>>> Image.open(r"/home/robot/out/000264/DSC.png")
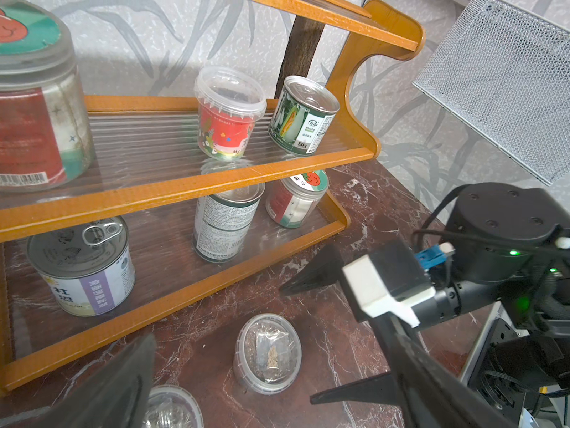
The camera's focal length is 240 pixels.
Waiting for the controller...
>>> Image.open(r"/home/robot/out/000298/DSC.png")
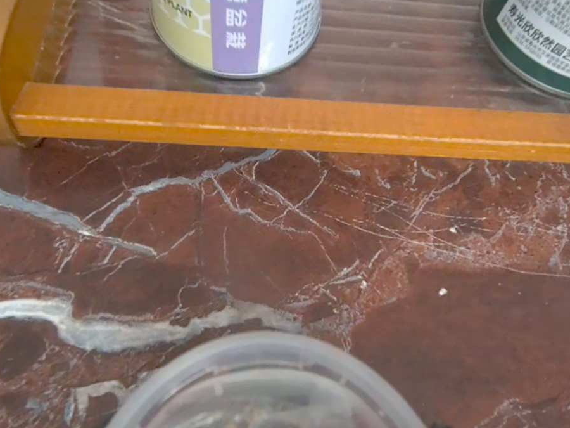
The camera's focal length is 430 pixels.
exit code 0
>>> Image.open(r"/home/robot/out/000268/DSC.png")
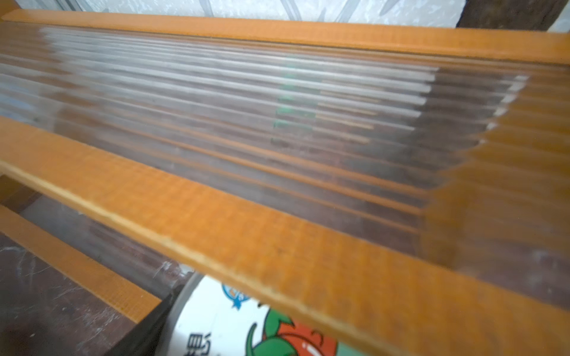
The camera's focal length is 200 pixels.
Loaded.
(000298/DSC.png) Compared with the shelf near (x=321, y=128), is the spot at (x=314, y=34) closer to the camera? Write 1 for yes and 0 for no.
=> 0
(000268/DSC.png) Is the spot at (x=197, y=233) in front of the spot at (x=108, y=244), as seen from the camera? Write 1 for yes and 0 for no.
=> 1
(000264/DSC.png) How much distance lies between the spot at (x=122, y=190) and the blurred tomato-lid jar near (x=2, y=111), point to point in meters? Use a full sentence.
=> The 3D distance between the spot at (x=122, y=190) and the blurred tomato-lid jar near (x=2, y=111) comes to 0.076 meters.
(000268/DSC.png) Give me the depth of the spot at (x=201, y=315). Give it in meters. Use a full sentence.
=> The range from the camera to the spot at (x=201, y=315) is 0.073 meters.
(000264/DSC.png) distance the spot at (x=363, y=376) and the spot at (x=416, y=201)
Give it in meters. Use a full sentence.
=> A string stretched from the spot at (x=363, y=376) to the spot at (x=416, y=201) would measure 0.510 meters.
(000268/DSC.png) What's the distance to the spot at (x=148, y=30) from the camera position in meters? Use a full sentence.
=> From the lens, the spot at (x=148, y=30) is about 0.153 meters away.
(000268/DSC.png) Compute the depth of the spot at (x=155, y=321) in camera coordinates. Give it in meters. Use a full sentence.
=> Measured from the camera, the spot at (x=155, y=321) is 0.071 meters away.
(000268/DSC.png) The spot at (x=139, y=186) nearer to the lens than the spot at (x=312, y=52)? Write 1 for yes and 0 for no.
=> 1
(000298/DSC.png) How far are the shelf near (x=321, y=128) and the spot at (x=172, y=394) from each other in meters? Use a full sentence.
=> distance from the shelf near (x=321, y=128) to the spot at (x=172, y=394) is roughly 0.105 meters
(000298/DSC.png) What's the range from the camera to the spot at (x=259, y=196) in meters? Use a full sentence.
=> The camera sees the spot at (x=259, y=196) at a depth of 0.172 meters.
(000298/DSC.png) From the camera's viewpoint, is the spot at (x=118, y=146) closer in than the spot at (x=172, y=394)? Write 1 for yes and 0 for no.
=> 0
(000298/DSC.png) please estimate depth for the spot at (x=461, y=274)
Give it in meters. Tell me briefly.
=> The spot at (x=461, y=274) sits 0.169 meters from the camera.
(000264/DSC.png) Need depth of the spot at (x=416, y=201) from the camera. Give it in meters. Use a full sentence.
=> From where the picture was taken, the spot at (x=416, y=201) is about 0.704 meters away.
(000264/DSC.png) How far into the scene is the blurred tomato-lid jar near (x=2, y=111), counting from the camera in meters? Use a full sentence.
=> The distance from the camera to the blurred tomato-lid jar near (x=2, y=111) is 0.120 meters.
